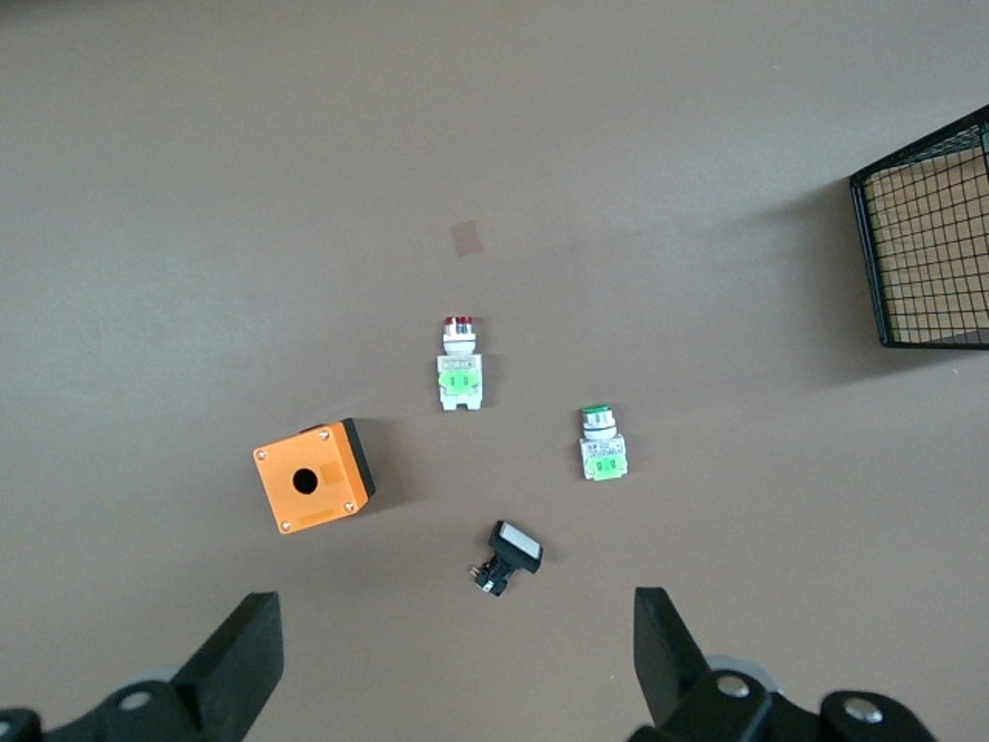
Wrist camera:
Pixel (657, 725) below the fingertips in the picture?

Yes.

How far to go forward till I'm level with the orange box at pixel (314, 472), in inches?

13.0 in.

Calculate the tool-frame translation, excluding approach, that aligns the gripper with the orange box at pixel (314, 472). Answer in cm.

14.4 cm left, then 4.6 cm down.

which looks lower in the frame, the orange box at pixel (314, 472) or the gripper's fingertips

The gripper's fingertips.

